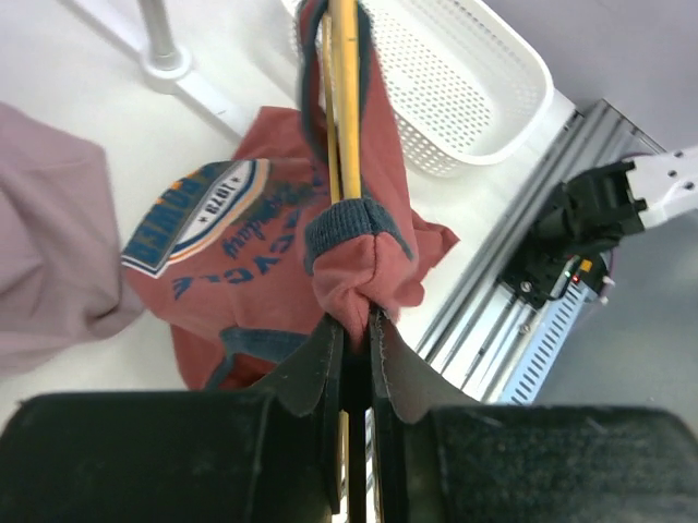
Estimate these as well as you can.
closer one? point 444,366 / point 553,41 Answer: point 444,366
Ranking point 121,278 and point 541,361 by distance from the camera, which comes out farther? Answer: point 541,361
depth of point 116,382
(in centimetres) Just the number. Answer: 40.1
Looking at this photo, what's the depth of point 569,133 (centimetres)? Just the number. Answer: 68.5
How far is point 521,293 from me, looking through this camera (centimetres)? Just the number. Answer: 54.4
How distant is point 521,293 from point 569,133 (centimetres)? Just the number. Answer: 31.6
